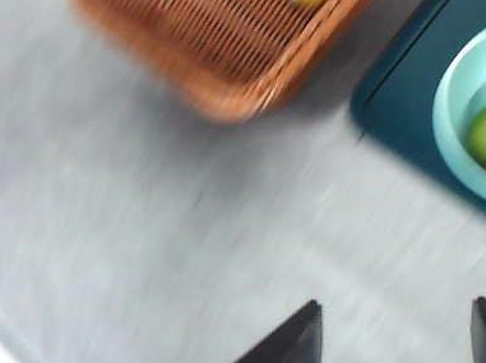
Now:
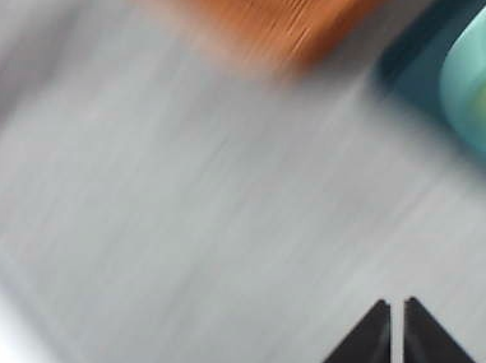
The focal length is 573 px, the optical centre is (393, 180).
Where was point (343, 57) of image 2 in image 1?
[320, 84]
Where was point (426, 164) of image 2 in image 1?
[416, 204]
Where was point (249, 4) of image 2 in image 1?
[214, 28]
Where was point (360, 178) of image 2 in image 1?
[349, 223]
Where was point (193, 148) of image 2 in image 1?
[175, 197]
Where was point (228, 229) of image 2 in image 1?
[221, 287]
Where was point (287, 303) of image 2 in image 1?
hidden
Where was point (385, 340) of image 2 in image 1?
on the gripper
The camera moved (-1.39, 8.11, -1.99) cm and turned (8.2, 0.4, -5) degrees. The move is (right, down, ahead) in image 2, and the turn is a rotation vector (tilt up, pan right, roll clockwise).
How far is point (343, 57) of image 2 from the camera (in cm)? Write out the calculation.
Match in image 1: (320, 84)
Lens distortion: small
With the camera's turn undone = (320, 84) rotated by (-8.2, -0.4, 5) degrees = (322, 161)
Parallax in y = 161 - 57 = 104 px
Pixels from centre = 161 - 180 = -19 px
Depth = (focal length * move down - pixels from centre * move ahead) / parallax = (573 * 8.11 - (-19) * (-1.99)) / 104 = (4647.03 - 37.81) / 104 = 4609.22 / 104 = 44.3 cm
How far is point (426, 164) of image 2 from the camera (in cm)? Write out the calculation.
Match in image 1: (416, 204)
Lens distortion: small
With the camera's turn undone = (416, 204) rotated by (-8.2, -0.4, 5) degrees = (407, 289)
Parallax in y = 289 - 164 = 125 px
Pixels from centre = 289 - 180 = 109 px
Depth = (focal length * move down - pixels from centre * move ahead) / parallax = (573 * 8.11 - 109 * (-1.99)) / 125 = (4647.03 - (-216.91)) / 125 = 4863.94 / 125 = 38.9 cm
